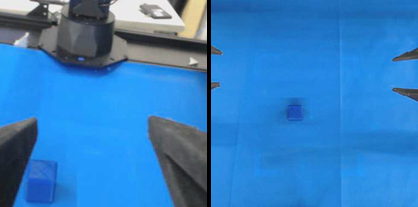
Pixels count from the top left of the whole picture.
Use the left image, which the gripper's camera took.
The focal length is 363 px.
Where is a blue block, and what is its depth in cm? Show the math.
Location: (40, 181)
Edges: (39, 202), (43, 160)
Span in the image = √((43 − 39)² + (202 − 160)²) = 42 px
Actual span ≈ 5.5 cm
Depth = focal length × actual span / span in the image = 363 × 5.5 / 42 = 47.5 cm
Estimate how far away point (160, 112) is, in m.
0.68
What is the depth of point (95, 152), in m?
0.57
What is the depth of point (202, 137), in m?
0.11
